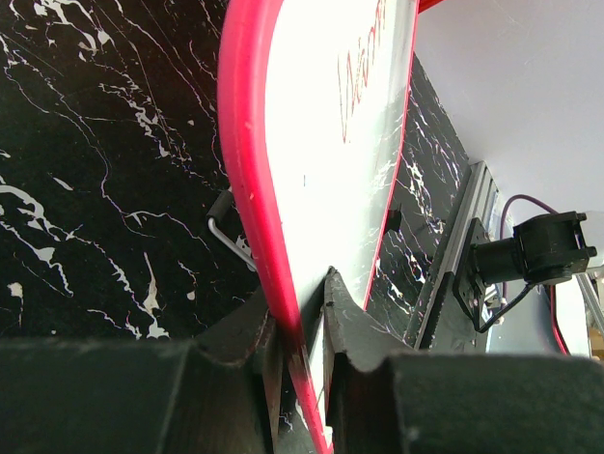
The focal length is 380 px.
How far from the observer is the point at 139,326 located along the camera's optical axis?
21.0 cm

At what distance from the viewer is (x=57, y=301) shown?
18.6 centimetres

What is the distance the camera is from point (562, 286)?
36.57 inches

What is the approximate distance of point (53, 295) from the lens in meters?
0.186

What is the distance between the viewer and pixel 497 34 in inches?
25.72

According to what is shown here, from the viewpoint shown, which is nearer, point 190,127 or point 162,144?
point 162,144

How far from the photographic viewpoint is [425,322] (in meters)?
0.442

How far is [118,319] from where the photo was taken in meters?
0.203

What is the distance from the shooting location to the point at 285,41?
65 mm

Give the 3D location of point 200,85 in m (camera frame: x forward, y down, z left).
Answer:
(0.291, -0.109, 0.079)

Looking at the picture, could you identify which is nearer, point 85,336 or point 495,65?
point 85,336

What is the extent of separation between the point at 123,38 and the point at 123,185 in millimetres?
108

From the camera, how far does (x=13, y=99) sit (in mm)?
197

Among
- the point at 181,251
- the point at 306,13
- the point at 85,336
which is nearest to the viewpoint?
the point at 306,13

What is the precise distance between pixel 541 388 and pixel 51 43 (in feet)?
0.913

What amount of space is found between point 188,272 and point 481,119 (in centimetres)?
70.1

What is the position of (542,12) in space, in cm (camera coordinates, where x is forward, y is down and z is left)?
(61.1, -35.2, -39.4)

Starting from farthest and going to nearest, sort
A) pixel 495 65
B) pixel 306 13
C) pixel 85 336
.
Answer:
pixel 495 65, pixel 85 336, pixel 306 13

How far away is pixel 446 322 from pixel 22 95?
46.5 centimetres

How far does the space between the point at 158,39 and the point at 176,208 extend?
5.11 inches

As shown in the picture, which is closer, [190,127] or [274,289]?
[274,289]

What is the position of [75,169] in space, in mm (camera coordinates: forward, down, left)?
(210, -32, 126)

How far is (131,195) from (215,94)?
0.118 meters
